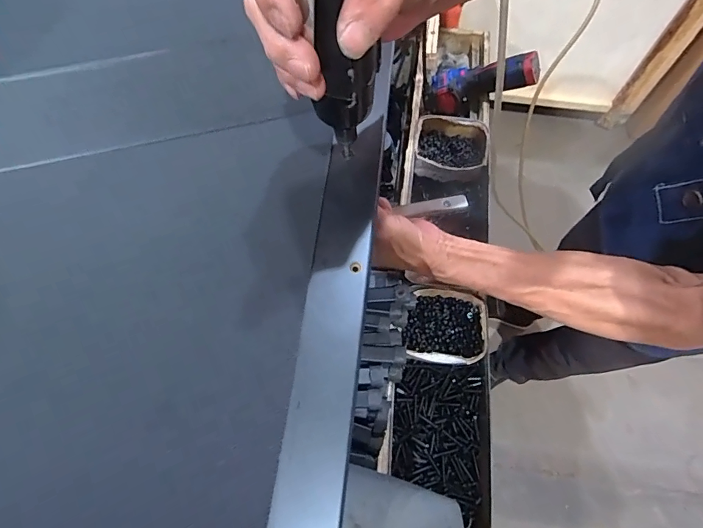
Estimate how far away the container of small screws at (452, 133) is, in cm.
72.5
